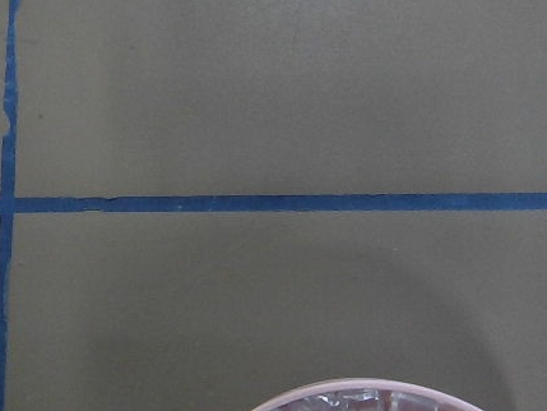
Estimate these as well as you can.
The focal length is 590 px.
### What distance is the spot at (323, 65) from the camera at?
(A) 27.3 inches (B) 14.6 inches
B

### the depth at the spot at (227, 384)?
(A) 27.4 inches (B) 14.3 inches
B

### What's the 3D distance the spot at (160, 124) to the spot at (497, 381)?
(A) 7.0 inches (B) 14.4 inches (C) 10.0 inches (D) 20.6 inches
C

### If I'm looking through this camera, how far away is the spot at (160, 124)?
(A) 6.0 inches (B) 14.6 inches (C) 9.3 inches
B

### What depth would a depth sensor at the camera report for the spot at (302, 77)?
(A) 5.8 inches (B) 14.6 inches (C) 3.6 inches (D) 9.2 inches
B

